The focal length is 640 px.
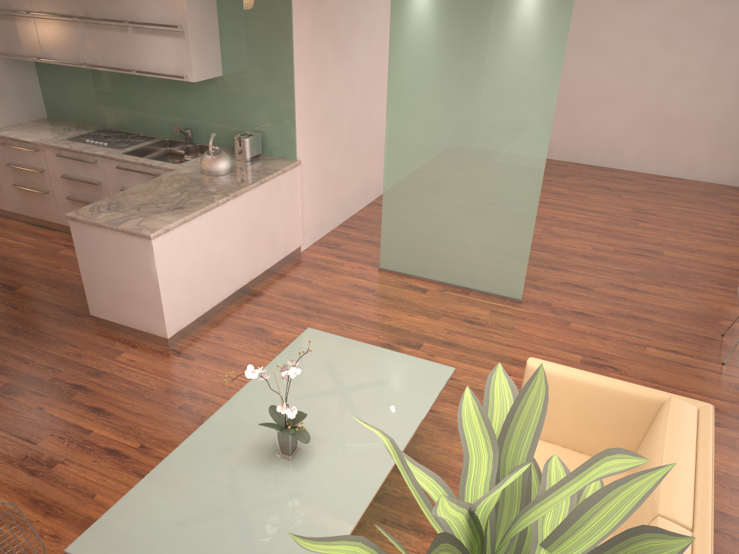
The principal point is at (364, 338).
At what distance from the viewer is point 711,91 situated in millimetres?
7855

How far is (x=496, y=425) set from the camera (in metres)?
1.03

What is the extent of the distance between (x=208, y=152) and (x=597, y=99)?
570 centimetres

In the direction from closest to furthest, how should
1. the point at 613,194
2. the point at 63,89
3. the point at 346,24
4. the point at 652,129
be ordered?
the point at 346,24 < the point at 63,89 < the point at 613,194 < the point at 652,129

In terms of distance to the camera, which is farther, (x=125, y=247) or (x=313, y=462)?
(x=125, y=247)

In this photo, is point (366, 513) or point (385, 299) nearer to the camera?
point (366, 513)

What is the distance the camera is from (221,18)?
5.29 meters

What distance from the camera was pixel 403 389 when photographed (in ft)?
11.0

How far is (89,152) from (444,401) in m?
3.92

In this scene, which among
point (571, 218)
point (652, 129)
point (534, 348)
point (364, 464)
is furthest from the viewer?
point (652, 129)

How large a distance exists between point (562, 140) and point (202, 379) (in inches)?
264

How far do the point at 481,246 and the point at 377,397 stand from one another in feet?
8.05

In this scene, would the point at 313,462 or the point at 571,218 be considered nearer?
the point at 313,462

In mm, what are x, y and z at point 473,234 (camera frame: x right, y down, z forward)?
(901, -867, 5268)

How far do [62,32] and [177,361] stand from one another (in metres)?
3.33

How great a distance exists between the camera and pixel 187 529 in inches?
99.0

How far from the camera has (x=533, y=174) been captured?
190 inches

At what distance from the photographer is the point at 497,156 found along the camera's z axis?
16.0 feet

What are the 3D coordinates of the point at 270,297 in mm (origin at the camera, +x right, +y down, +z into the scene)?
(-786, -346, 5337)

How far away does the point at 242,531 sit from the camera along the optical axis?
2511 millimetres

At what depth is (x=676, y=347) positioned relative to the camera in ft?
15.9

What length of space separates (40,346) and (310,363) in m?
2.32

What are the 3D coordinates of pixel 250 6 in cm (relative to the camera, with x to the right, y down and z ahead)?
(-92, -268, 513)
